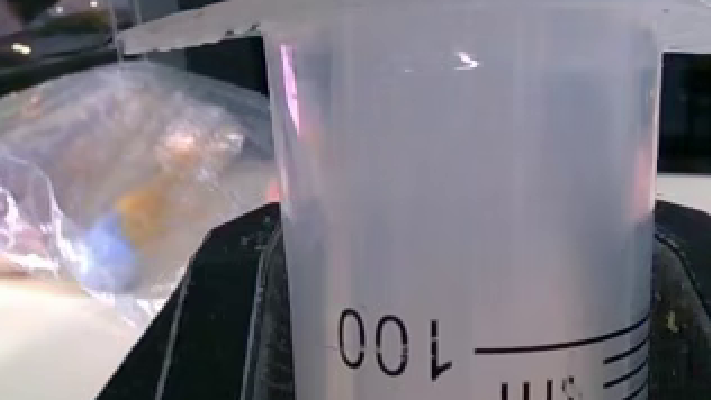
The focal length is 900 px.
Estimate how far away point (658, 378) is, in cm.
7.8
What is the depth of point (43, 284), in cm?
50.5
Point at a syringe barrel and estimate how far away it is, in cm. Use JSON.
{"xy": [471, 144], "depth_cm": 6.9}
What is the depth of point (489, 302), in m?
0.07
